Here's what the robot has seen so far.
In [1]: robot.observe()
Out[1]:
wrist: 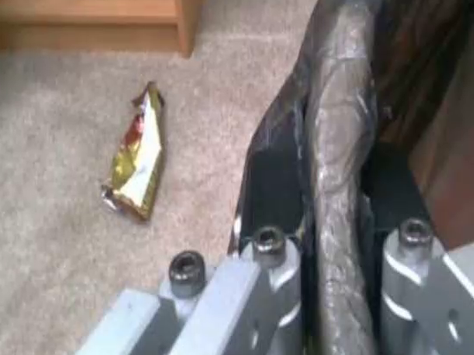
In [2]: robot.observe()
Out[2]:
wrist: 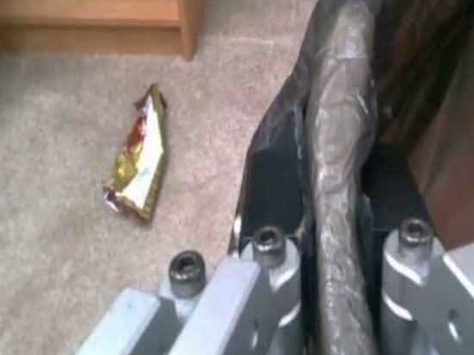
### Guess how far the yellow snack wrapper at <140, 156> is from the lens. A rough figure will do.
65 cm.

